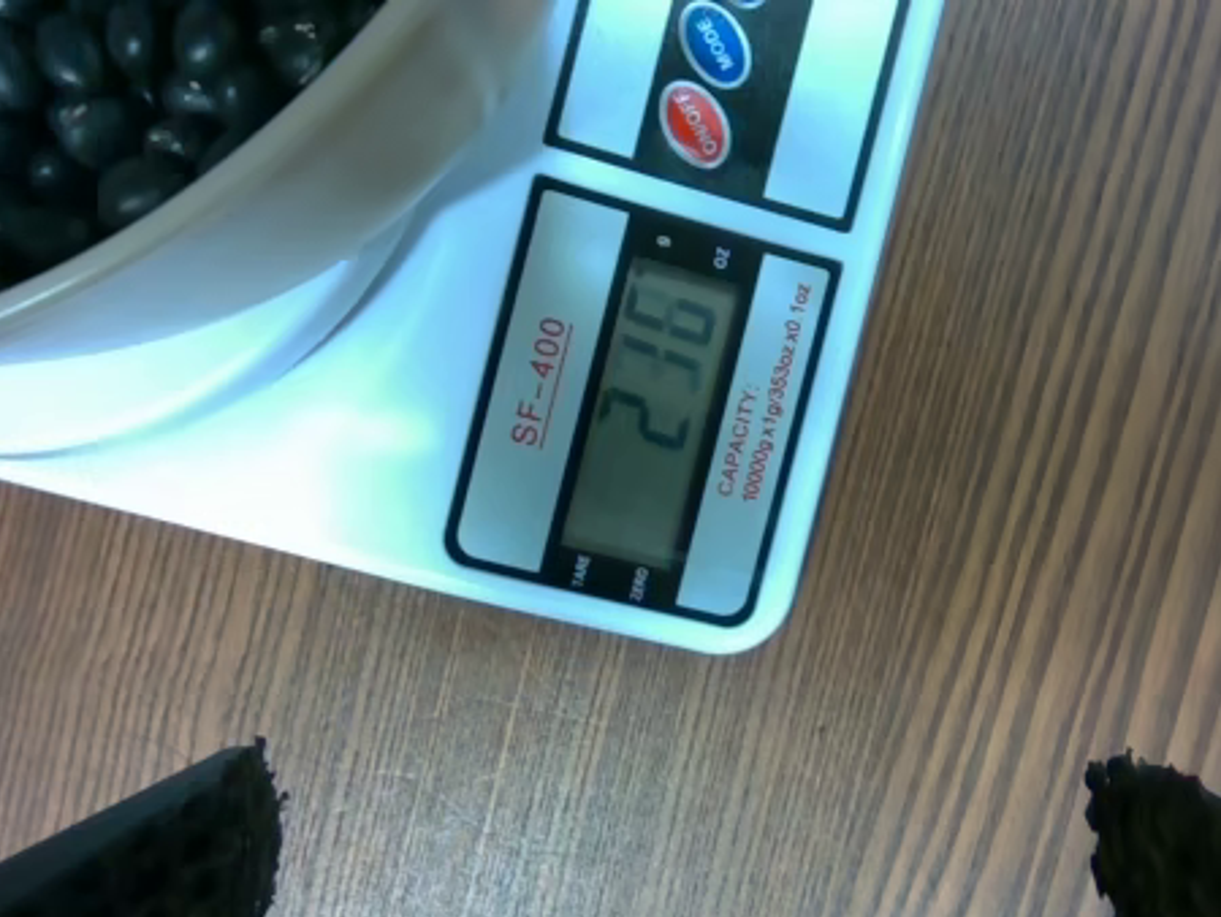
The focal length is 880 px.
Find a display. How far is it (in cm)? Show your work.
Pixel: (647, 419)
Edge pixels: (619, 558), (682, 272)
Apparent size = sqrt((682 - 619)^2 + (558 - 272)^2) = 293 px
Real size: about 5.1 cm
Depth = focal length * real size / apparent size = 880 * 5.1 / 293 = 15.3 cm
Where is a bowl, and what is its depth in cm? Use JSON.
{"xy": [329, 174], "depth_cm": 7.7}
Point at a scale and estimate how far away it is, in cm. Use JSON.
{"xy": [508, 421], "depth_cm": 15.2}
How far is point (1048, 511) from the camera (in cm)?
17.3
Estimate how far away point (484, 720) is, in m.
0.175
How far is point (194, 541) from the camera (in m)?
0.174
